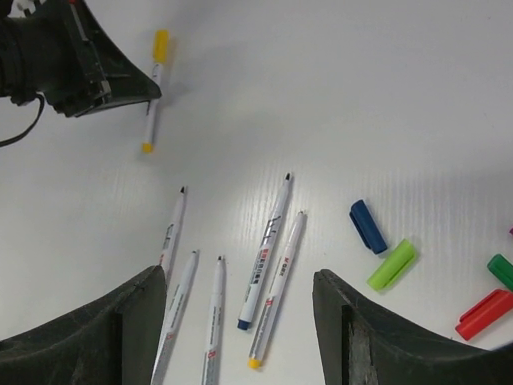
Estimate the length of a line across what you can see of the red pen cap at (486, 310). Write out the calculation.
Actual span ~ 4.0 cm
Edges: (458, 331), (512, 293)
Span in the image = sqrt((512 - 458)**2 + (331 - 293)**2) = 66 px
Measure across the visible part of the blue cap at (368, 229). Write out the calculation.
Actual span ~ 4.2 cm
Edges: (354, 203), (380, 252)
Span in the image = sqrt((380 - 354)**2 + (252 - 203)**2) = 55 px
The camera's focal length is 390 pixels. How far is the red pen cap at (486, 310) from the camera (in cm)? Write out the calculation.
Distance from the camera = focal length * actual span / span in the image = 390 * 4.0 / 66 = 23.6 cm
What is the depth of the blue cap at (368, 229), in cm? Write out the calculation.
Distance from the camera = focal length * actual span / span in the image = 390 * 4.2 / 55 = 29.8 cm
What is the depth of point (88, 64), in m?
0.319
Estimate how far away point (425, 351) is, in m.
0.069
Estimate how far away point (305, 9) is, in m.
0.369
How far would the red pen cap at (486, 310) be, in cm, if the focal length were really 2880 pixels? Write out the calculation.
Distance from the camera = focal length * actual span / span in the image = 2880 * 4.0 / 66 = 174.5 cm
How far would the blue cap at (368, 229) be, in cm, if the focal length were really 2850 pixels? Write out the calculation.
Distance from the camera = focal length * actual span / span in the image = 2850 * 4.2 / 55 = 217.6 cm
